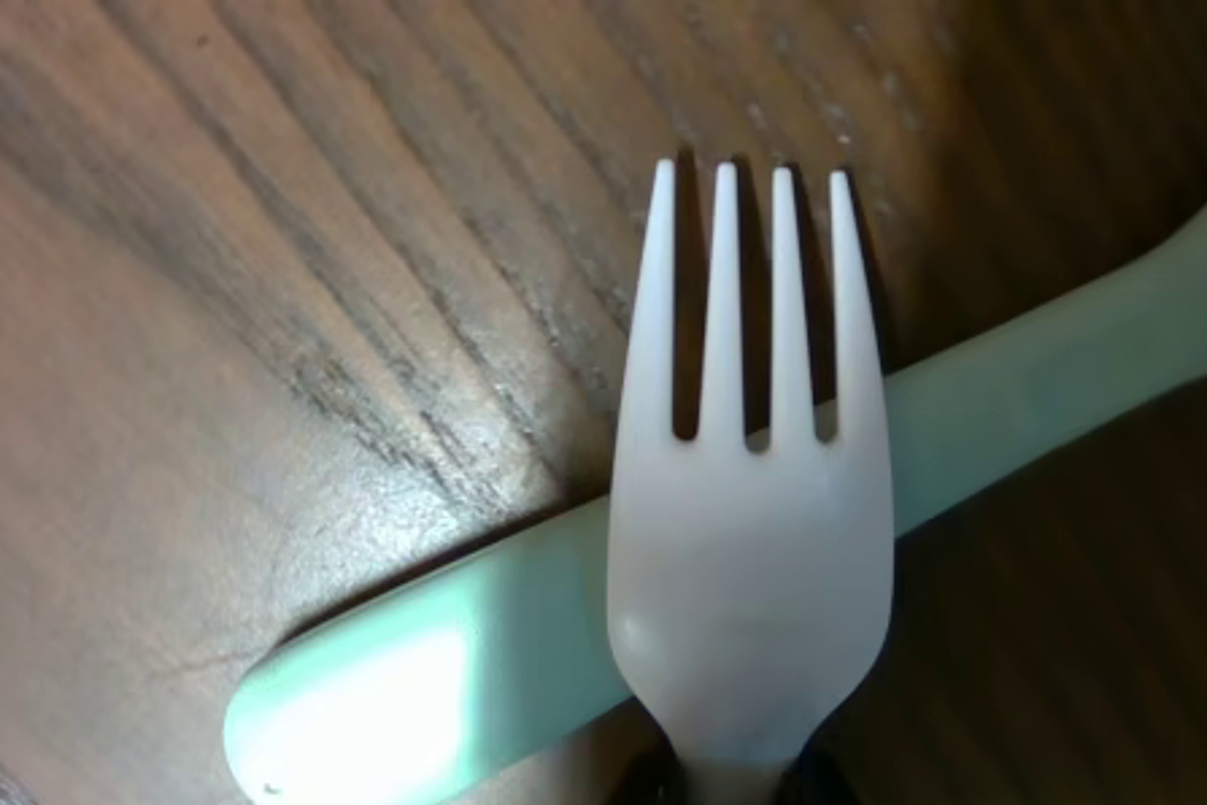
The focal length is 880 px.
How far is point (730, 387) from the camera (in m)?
0.081
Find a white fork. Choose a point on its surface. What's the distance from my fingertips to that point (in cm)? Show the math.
Where the fingertips would meet: at (714, 798), depth ≈ 9.5 cm
White fork: at (749, 530), depth ≈ 8.0 cm
Ahead = object depth − fingertip depth = 8.0 − 9.5 = -1.5 cm
Right of the fingertips ≈ 0.3 cm
Down from the fingertips ≈ -3.0 cm
Distance = √(ahead² + right² + down²) = √((-1.5)² + 0.3² + (-3.0)²) = 3.4 cm
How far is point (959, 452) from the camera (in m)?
0.081
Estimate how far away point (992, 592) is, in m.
0.091
